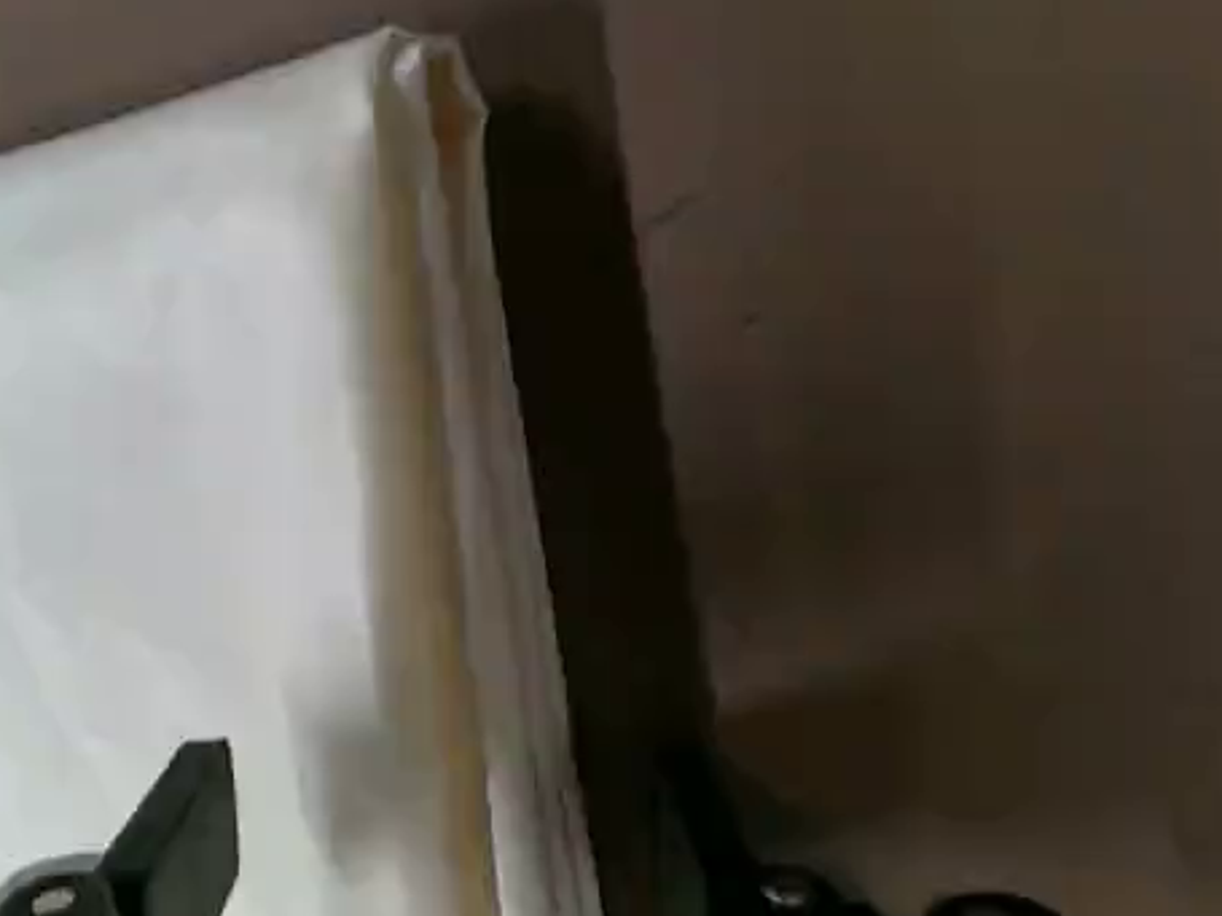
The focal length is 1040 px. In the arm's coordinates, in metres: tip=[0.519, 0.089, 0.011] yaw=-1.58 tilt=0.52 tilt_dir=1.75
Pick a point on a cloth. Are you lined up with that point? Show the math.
Cloth: pixel (76, 455)
Going straight down, the gripper lands at: (448, 771)
Offset right in the image ≈ -0.060 m
Offset up in the image ≈ 0.043 m
Image right, in the arm's axes = (cos(yaw), sin(yaw)) = (cos(-1.58), sin(-1.58)) = (-0.009, -1.000)
Image up, in the arm's axes = (-sin(yaw), cos(yaw)) = (1.000, -0.009)
Move = offset right × image right + offset up × image up = -0.060 × (-0.009, -1.000) + 0.043 × (1.000, -0.009) = (0.044, 0.060) m
New position = tip + move = (0.519, 0.089) + (0.044, 0.060) = (0.563, 0.149) m
Length of the move = √(0.044² + 0.060²) = 0.074 m
Lined up (within 0.02 m)? 0.074 ≥ 0.02, so no
